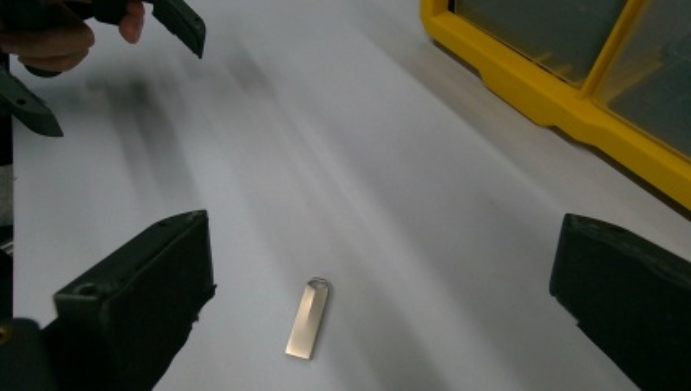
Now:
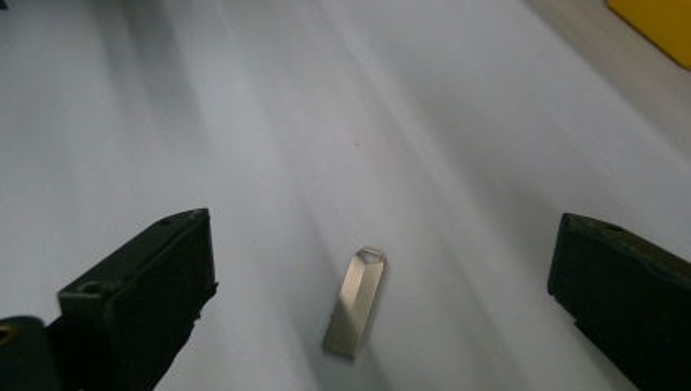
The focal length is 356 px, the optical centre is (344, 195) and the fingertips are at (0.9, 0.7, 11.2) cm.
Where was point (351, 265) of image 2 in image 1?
[305, 291]
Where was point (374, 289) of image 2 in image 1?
[321, 307]
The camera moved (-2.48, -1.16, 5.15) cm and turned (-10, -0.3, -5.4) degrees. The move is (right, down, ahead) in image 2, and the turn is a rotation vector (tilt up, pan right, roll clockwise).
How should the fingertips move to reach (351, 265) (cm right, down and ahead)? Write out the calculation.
In image 1: (305, 291)
Lens distortion: small
Corrected for the turn = (305, 291) rotated by (10, 0.3, 5.4) degrees = (302, 223)
Shift in x = 302 - 351 = -49 px
Pixels from centre = 302 - 344 = -42 px
Depth = (focal length · move right - pixels from centre · move ahead) / shift = (356 · (-2.48) - (-42) · 5.15) / (-49) = (-882.88 - (-216.3)) / (-49) = -666.58 / (-49) = 13.6 cm
Right of the camera = (x - centre x) · depth / focal length = (351 - 344) · 13.6 / 356 = 0.3 cm
Down from the camera = (y - centre y) · depth / focal length = (265 - 195) · 13.6 / 356 = 2.7 cm
From the fingertips = (right, down, depth) - fingertips = (0.3, 2.7, 13.6) - (0.9, 0.7, 11.2) = (-0.6, 2.0, 2.4) cm
Between the fingers? no
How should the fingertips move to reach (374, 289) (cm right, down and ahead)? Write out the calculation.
In image 1: (321, 307)
Lens distortion: small
Corrected for the turn = (321, 307) rotated by (10, 0.3, 5.4) degrees = (317, 239)
Shift in x = 317 - 374 = -57 px
Pixels from centre = 317 - 344 = -27 px
Depth = (focal length · move right - pixels from centre · move ahead) / shift = (356 · (-2.48) - (-27) · 5.15) / (-57) = (-882.88 - (-139.05)) / (-57) = -743.83 / (-57) = 13.0 cm
Right of the camera = (x - centre x) · depth / focal length = (374 - 344) · 13.0 / 356 = 1.1 cm
Down from the camera = (y - centre y) · depth / focal length = (289 - 195) · 13.0 / 356 = 3.4 cm
From the fingertips = (right, down, depth) - fingertips = (1.1, 3.4, 13.0) - (0.9, 0.7, 11.2) = (0.2, 2.7, 1.8) cm
Between the fingers? no
